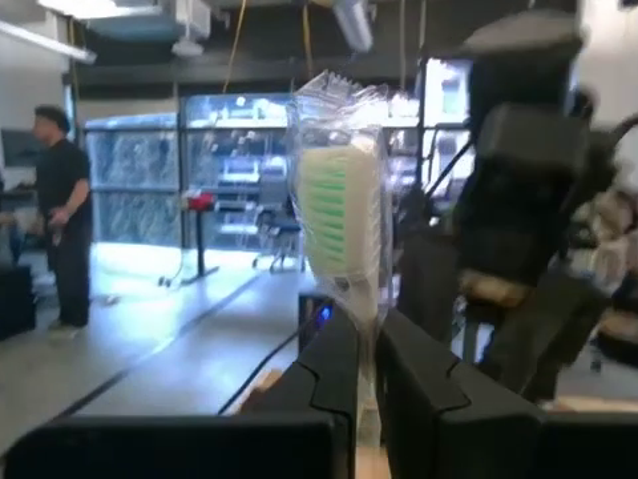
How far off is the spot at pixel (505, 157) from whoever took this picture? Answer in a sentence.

The spot at pixel (505, 157) appears at a camera distance of 0.20 m.

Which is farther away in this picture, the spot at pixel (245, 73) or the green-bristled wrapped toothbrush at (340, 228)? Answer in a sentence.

Of the spot at pixel (245, 73) and the green-bristled wrapped toothbrush at (340, 228), the more distant from the viewpoint is the spot at pixel (245, 73).

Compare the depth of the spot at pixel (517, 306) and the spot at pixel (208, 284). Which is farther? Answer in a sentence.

Between the spot at pixel (517, 306) and the spot at pixel (208, 284), the object deeper in the scene is the spot at pixel (208, 284).

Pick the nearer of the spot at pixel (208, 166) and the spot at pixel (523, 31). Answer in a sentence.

Of the two, the spot at pixel (208, 166) and the spot at pixel (523, 31), the one nearest the camera is the spot at pixel (523, 31).

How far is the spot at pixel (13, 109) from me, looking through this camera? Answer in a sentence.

The spot at pixel (13, 109) sits 4.20 m from the camera.

